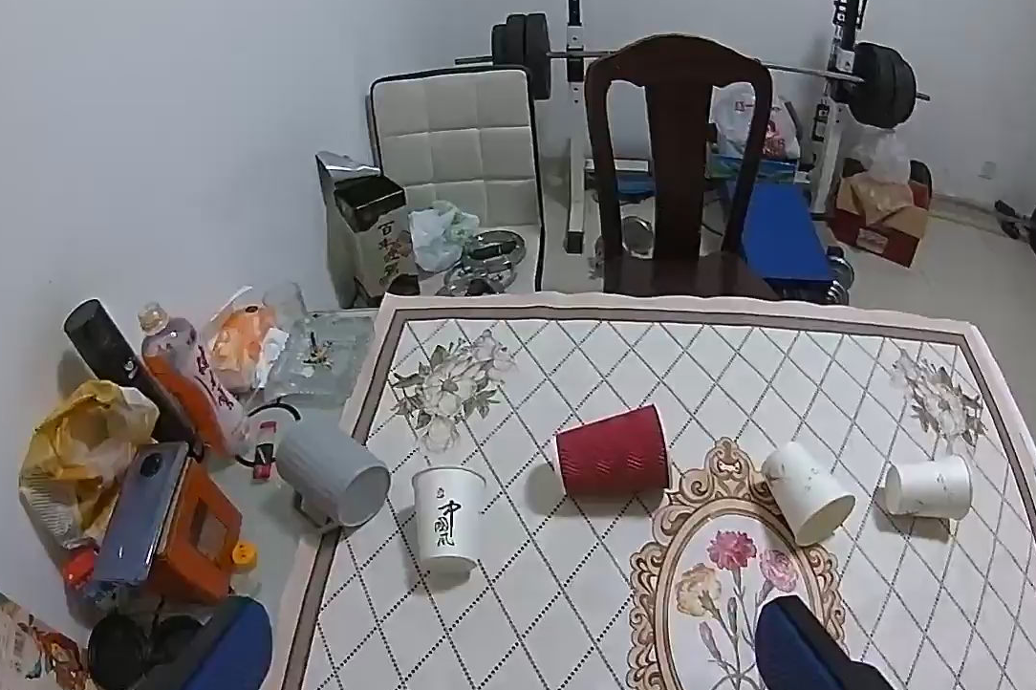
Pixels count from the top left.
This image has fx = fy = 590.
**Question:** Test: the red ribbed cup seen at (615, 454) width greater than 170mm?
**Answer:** no

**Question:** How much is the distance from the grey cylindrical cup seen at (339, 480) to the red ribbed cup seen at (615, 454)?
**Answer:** 263mm

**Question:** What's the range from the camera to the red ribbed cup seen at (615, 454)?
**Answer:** 543mm

